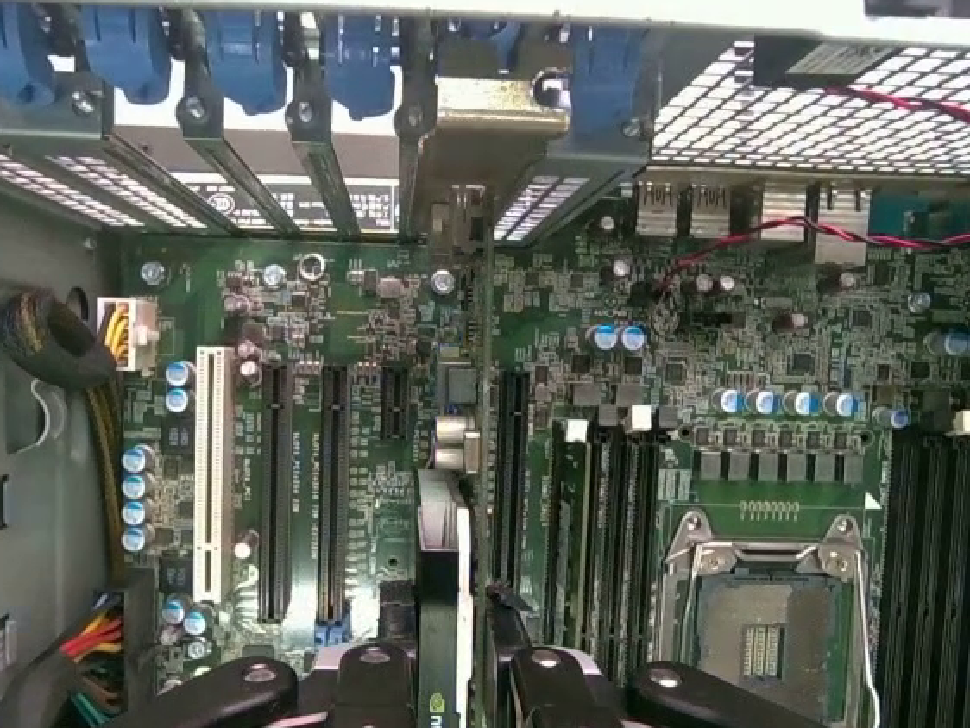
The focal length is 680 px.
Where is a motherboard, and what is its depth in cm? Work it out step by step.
Position in the image: (672, 454)
Opposite edges: (125, 413), (896, 475)
Apparent size = √((896 - 125)² + (475 - 413)²) = 773 px
Physical size ≈ 27.6 cm
Distance from the camera = focal length × physical size / apparent size = 680 × 27.6 / 773 = 24.3 cm
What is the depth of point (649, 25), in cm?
8.7
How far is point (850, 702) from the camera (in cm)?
24.6
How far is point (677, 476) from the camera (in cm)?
24.1
